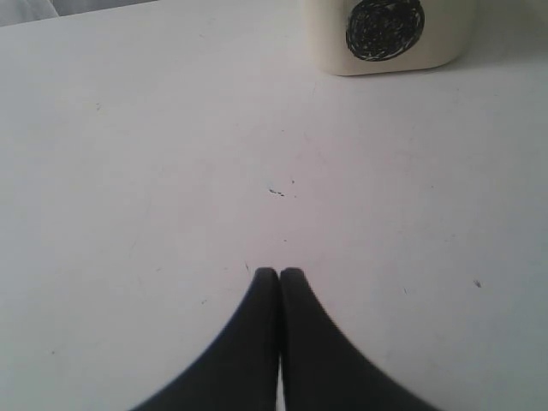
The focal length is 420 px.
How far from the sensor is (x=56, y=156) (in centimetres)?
44.2

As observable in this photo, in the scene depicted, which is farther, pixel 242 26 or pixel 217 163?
pixel 242 26

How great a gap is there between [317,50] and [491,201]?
0.244 m

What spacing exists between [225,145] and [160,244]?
0.125 meters

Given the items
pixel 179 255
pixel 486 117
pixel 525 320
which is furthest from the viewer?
pixel 486 117

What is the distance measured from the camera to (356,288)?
27.4cm

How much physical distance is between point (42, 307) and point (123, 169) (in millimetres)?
148

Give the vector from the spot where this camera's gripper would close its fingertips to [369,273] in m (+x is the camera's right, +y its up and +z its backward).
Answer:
(0.063, -0.026, -0.161)

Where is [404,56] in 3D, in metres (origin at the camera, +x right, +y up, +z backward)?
(0.133, 0.130, -0.427)

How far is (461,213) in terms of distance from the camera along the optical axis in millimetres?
307

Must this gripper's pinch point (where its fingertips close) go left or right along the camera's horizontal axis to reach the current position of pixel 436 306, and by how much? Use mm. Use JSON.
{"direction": "right", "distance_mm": 97}

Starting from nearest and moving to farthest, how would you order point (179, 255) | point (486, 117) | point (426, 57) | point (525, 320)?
point (525, 320) < point (179, 255) < point (486, 117) < point (426, 57)

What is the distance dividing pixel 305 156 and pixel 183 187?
112mm

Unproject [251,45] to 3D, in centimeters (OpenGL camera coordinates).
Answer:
(-2.7, 18.0, -54.1)

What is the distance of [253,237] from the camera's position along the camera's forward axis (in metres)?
0.320

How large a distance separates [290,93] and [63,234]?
0.259m

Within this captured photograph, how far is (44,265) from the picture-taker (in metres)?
0.334

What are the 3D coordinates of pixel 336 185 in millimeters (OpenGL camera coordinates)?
(53, 1, -347)

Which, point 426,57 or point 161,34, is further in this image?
point 161,34

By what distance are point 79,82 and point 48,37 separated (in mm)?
180

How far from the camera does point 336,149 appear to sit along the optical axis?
37.9 centimetres

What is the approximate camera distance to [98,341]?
274 millimetres

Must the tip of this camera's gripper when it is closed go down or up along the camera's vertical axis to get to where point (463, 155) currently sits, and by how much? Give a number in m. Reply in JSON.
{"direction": "up", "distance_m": 0.058}

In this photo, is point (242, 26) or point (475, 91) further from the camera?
point (242, 26)

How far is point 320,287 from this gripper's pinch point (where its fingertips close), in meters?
0.165

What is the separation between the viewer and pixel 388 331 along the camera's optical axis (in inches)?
9.78

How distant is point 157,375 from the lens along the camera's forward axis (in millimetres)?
252
